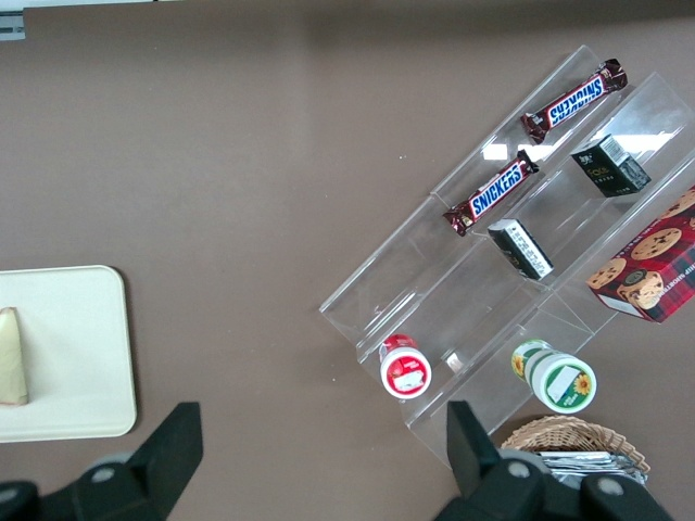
[INFO] the spot at pixel [361, 428] depth (from camera): 62.7 cm
[INFO] the spot at pixel [350, 80] depth (from camera): 59.3 cm
[INFO] the spot at pixel [278, 245] depth (from camera): 60.6 cm
[INFO] the spot at pixel [428, 467] depth (from camera): 63.8 cm
[INFO] the spot at pixel [465, 419] depth (from camera): 12.4 cm
[INFO] the spot at pixel [397, 332] depth (from camera): 59.9 cm
[INFO] est. distance the spot at pixel [350, 80] to the spot at pixel [465, 419]: 55.2 cm
